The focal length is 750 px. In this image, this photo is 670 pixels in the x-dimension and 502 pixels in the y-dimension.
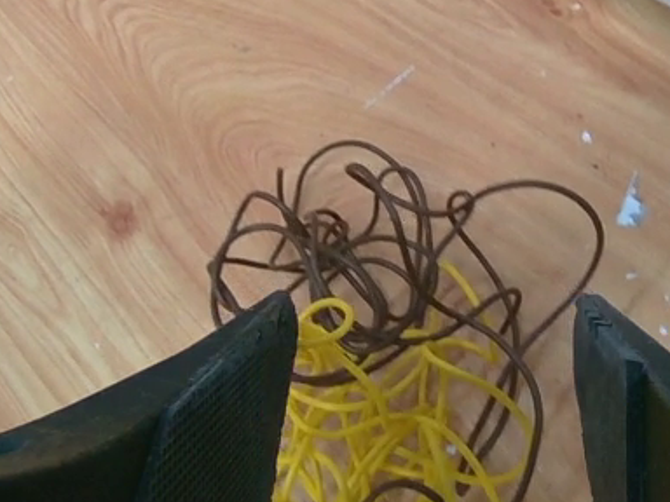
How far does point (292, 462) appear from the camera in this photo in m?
0.217

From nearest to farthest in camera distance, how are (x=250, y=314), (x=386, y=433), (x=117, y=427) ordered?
(x=117, y=427) < (x=250, y=314) < (x=386, y=433)

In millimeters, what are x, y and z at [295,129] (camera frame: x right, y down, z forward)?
(-12, -42, 265)

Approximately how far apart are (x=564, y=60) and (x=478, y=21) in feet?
0.116

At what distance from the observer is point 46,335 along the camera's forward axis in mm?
270

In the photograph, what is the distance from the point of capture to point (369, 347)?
0.703ft

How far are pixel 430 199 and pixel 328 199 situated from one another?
3.4 cm

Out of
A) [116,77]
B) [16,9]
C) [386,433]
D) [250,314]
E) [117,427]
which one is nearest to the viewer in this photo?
[117,427]

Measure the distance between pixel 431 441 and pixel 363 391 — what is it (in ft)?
0.080

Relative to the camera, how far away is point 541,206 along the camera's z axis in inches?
8.70

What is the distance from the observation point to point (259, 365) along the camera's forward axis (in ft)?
0.405

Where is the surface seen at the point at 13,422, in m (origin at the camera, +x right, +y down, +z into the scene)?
(-0.100, 0.054, 0.262)

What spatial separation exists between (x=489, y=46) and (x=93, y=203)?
0.496 feet

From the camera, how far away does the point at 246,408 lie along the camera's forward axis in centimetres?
11.8

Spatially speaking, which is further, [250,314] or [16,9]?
[16,9]

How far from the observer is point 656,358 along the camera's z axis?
103mm

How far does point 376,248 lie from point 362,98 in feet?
0.187

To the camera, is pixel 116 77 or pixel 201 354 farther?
pixel 116 77

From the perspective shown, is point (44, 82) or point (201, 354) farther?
point (44, 82)

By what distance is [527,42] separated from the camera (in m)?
0.244

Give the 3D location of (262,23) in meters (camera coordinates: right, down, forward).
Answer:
(-0.026, -0.087, 0.290)

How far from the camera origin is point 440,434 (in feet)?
0.662

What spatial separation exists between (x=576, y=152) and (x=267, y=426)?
0.459 feet
